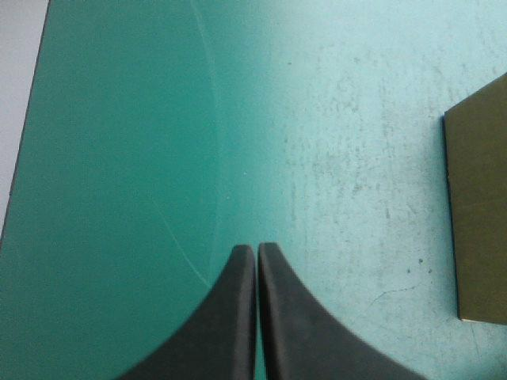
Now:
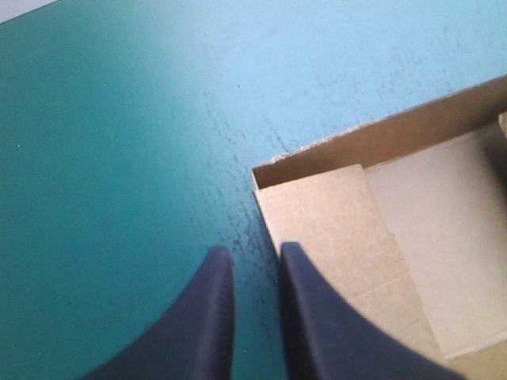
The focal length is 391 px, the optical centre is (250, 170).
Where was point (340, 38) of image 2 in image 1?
out of view
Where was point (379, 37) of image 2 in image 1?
out of view
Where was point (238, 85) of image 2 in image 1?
out of view
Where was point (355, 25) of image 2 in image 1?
out of view
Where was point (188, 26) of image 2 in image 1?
out of view
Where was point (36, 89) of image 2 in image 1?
out of view
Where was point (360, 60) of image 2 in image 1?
out of view
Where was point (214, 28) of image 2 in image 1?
out of view
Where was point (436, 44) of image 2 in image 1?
out of view
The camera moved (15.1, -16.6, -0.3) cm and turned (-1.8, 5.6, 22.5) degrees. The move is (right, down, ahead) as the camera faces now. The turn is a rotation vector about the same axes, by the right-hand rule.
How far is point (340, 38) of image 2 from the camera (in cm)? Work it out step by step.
In image 1: out of view, so can't triangulate
Depth by eye ≈ 41.7 cm
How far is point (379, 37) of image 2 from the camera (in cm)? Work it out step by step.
In image 1: out of view, so can't triangulate
Depth by eye ≈ 41.4 cm
